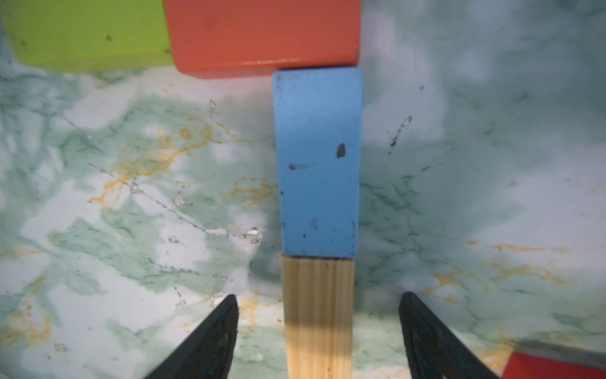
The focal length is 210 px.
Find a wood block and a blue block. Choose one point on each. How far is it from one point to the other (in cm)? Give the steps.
Wood block: at (316, 279), depth ≈ 8.3 cm
Blue block: at (316, 95), depth ≈ 6.7 cm
Difference across the image ≈ 6.1 cm
Depth difference = 8.3 − 6.7 = 1.6 cm
Distance = √(difference across the image² + depth difference²) = √(6.1² + 1.6²) = 6.3 cm
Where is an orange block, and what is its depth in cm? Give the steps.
Location: (230, 37)
Opposite edges: (170, 38), (359, 38)
Size in pixels = 359 − 170 = 189 px
Physical size ≈ 5.9 cm
Depth = focal length × physical size / size in pixels = 210 × 5.9 / 189 = 6.6 cm
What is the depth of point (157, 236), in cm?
10.4
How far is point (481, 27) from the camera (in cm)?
7.0
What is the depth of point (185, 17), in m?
0.07
